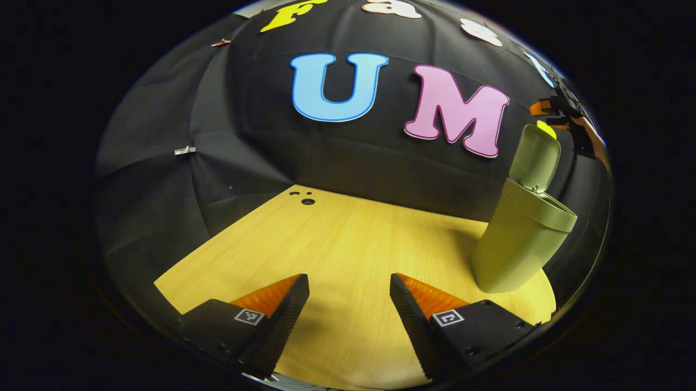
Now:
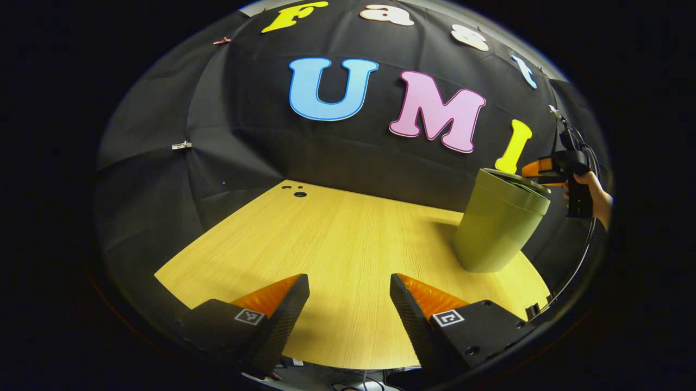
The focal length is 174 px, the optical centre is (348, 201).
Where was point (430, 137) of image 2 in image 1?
[451, 139]
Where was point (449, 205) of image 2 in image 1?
[471, 214]
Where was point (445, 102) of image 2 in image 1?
[465, 100]
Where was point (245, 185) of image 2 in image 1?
[252, 191]
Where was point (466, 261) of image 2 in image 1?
[482, 280]
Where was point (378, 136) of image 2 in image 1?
[392, 138]
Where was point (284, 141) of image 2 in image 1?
[290, 144]
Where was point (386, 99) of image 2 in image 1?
[400, 97]
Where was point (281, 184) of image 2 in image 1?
[290, 189]
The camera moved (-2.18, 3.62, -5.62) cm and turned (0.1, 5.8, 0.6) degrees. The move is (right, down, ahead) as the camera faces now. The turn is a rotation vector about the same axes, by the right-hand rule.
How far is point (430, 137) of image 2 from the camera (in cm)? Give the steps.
In image 1: (451, 139)
Lens distortion: too large to triangulate
Depth ≈ 55.2 cm
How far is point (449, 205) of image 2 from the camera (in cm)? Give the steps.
In image 1: (471, 214)
Lens distortion: too large to triangulate
Depth ≈ 70.1 cm
